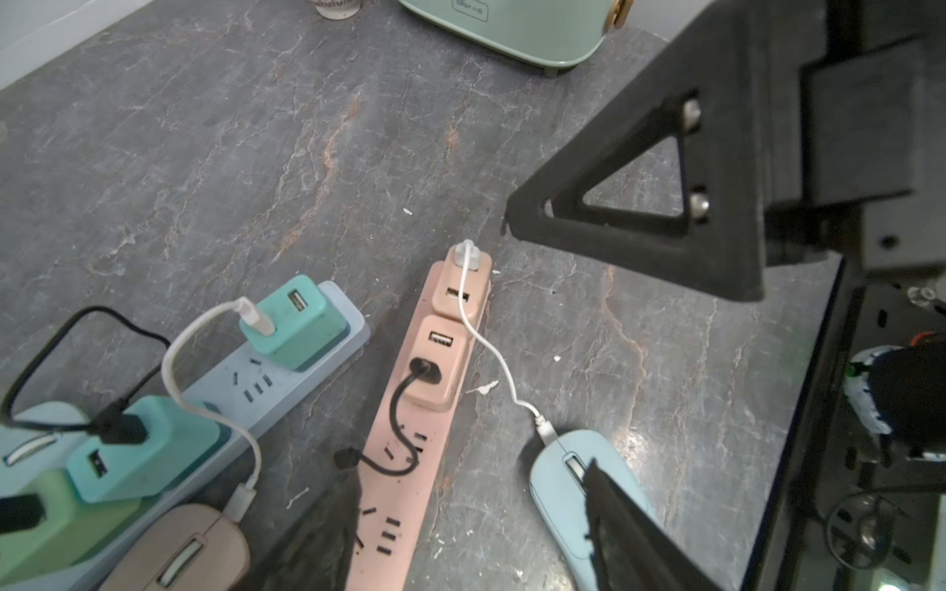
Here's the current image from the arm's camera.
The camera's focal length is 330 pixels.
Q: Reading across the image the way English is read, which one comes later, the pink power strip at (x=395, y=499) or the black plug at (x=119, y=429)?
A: the pink power strip
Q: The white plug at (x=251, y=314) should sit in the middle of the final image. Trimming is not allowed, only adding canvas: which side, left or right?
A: left
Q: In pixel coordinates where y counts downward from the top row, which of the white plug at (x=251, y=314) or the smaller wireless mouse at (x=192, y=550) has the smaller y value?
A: the white plug
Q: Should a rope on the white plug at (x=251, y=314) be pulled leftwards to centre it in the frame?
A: no
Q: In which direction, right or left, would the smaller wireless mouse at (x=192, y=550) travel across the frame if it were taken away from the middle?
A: left
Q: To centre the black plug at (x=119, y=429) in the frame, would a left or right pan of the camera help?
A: left
